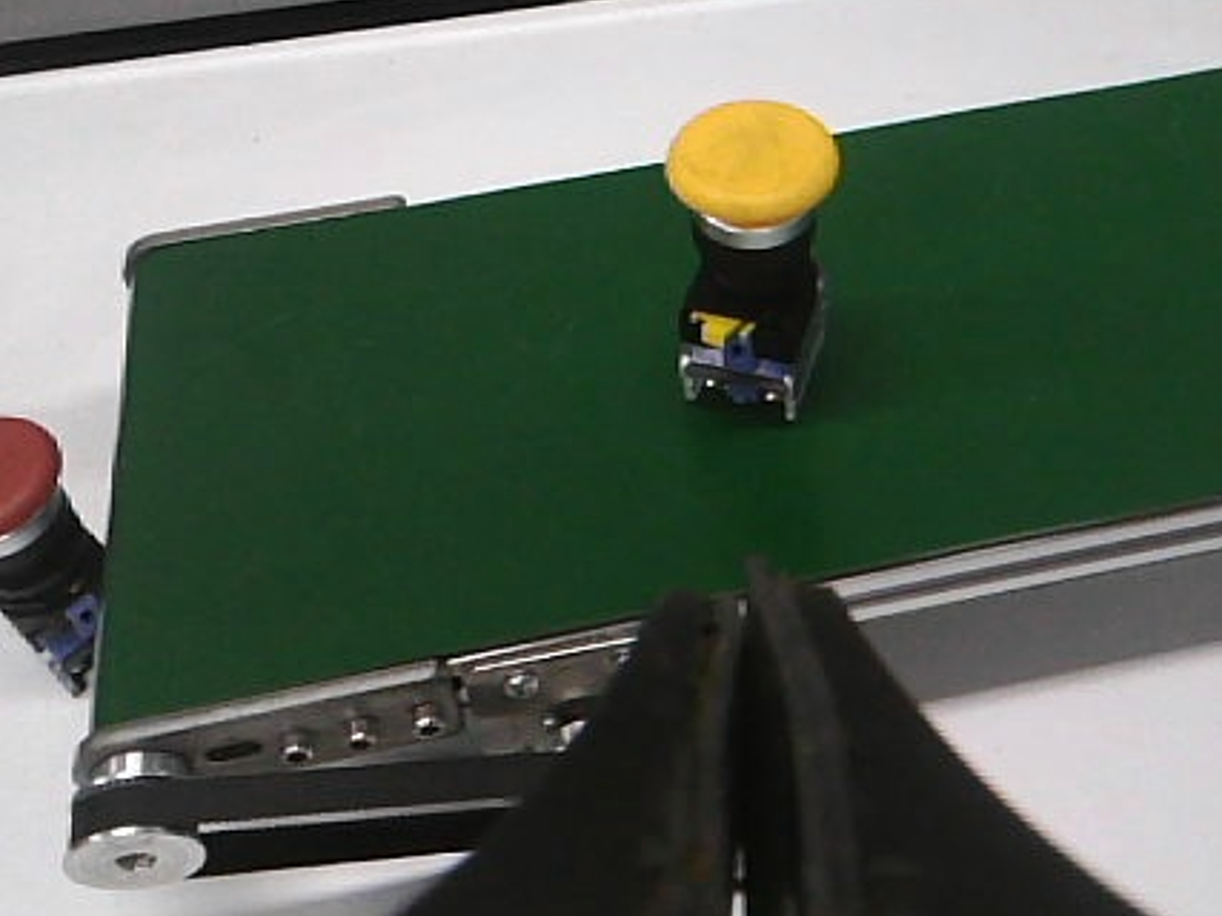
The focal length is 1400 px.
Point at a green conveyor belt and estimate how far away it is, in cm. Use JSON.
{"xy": [410, 436], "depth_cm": 35.3}
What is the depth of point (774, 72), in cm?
54.8
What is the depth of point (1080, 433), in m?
0.34
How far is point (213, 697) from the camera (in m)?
0.31
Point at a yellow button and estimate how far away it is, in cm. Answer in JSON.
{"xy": [754, 164], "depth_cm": 29.4}
